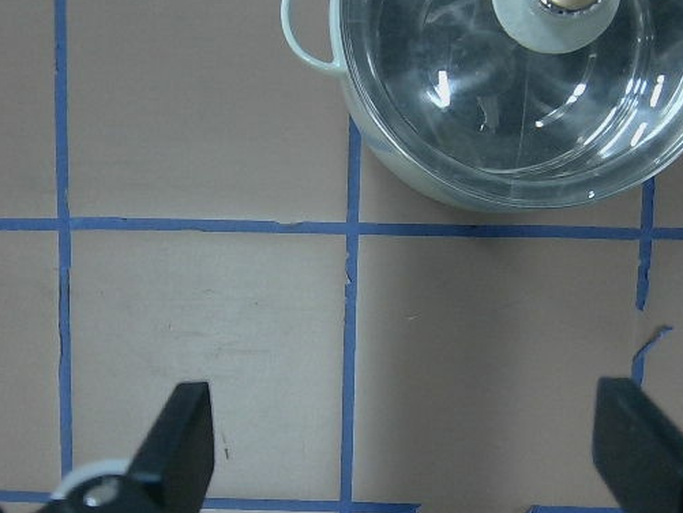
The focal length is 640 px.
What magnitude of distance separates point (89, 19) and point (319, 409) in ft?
1.205

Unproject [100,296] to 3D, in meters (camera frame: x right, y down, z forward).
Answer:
(-0.199, 0.033, 0.532)

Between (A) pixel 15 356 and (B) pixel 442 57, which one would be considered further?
(A) pixel 15 356

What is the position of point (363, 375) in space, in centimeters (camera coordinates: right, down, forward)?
(1.8, 9.9, 53.0)

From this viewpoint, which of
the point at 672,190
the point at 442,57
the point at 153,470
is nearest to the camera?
the point at 153,470

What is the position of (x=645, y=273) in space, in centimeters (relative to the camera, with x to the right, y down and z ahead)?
(24.6, 1.4, 51.1)

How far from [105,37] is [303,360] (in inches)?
12.05

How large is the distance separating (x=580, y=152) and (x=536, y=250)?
0.127 meters

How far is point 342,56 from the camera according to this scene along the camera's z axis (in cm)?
37.1

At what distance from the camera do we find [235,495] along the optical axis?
545 millimetres

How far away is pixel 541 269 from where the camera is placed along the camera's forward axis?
514mm

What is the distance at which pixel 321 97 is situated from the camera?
509 mm

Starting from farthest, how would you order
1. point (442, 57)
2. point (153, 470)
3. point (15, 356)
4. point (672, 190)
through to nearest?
1. point (15, 356)
2. point (672, 190)
3. point (442, 57)
4. point (153, 470)

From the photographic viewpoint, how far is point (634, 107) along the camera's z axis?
39.1 cm

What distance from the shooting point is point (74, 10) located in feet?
1.672

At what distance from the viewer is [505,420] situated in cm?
52.8

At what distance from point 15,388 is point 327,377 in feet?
0.861

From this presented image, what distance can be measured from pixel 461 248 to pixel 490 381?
0.112 meters

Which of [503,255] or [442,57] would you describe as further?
[503,255]

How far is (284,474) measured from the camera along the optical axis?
1.776ft

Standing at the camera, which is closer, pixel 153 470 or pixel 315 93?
pixel 153 470

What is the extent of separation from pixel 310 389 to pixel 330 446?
0.169 ft

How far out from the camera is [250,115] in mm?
512
